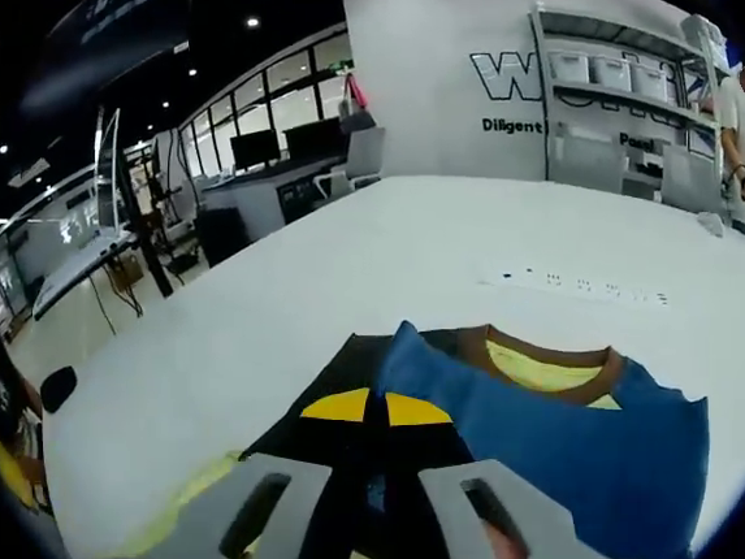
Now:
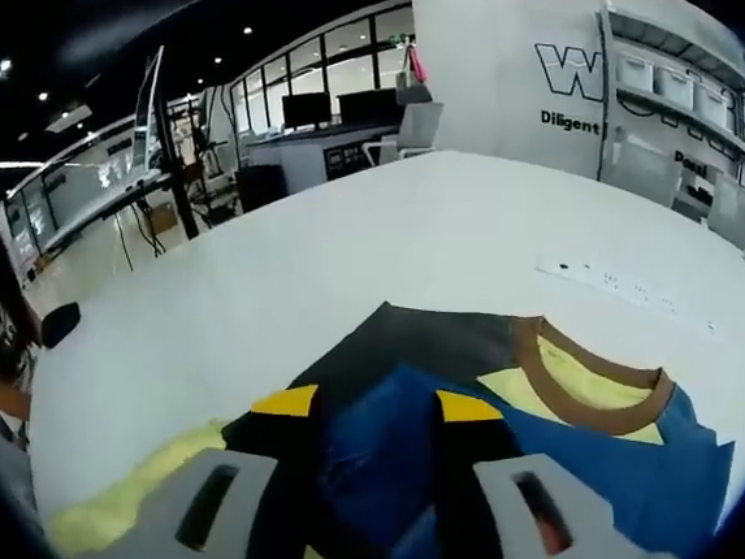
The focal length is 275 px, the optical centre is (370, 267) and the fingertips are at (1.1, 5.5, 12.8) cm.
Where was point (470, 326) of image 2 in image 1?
[427, 343]
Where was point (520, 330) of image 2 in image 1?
[470, 339]
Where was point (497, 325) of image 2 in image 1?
[449, 338]
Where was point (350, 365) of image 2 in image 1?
[331, 392]
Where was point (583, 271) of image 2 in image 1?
[525, 275]
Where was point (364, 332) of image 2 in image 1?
[339, 362]
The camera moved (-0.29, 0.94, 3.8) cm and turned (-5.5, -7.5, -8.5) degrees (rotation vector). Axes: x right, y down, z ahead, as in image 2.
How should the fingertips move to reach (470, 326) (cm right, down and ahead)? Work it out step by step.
Match in image 1: (427, 343)
Lens distortion: too large to triangulate
Depth ≈ 18.6 cm
Right of the camera ≈ 7.1 cm
Down from the camera ≈ 4.3 cm
Offset = (right, down, depth) − fingertips = (7.1, 4.3, 18.6) − (1.1, 5.5, 12.8) = (6.0, -1.2, 5.8) cm
Between the fingers? no
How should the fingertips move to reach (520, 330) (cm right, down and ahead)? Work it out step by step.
Match in image 1: (470, 339)
Lens distortion: too large to triangulate
Depth ≈ 17.5 cm
Right of the camera ≈ 10.9 cm
Down from the camera ≈ 4.6 cm
Offset = (right, down, depth) − fingertips = (10.9, 4.6, 17.5) − (1.1, 5.5, 12.8) = (9.8, -0.9, 4.7) cm
Between the fingers? no
